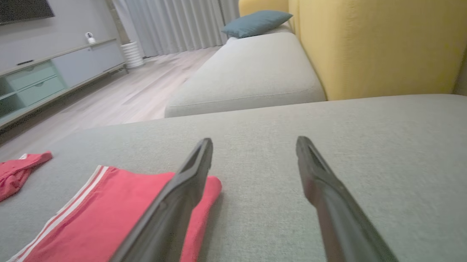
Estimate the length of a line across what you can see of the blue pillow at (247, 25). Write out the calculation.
Physical size ≈ 54.2 cm
Edge pixels: (226, 33), (288, 13)
Apparent size = √((288 - 226)² + (33 - 13)²) = 65 px
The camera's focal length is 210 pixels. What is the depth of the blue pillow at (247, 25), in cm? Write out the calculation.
Depth = focal length · physical size / apparent size = 210 · 54.2 / 65 = 175.1 cm
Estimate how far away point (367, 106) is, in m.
0.417
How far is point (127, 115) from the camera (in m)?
1.618
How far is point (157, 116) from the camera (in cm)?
149.8
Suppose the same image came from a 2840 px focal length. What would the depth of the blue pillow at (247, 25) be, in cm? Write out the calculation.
Depth = focal length · physical size / apparent size = 2840 · 54.2 / 65 = 2368.1 cm
